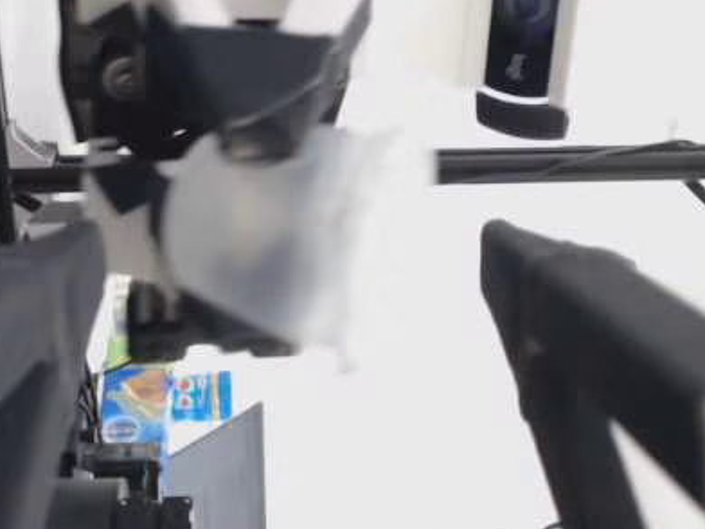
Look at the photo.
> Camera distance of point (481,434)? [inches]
Close to 95.6 inches.
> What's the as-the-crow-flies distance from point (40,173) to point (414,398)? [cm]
I get 170.0 centimetres.
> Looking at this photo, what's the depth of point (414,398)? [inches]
About 93.7 inches from the camera.
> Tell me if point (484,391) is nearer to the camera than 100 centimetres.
No.
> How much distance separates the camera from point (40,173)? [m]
Looks like 0.745 metres.
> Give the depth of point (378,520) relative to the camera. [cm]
About 247.1 centimetres.
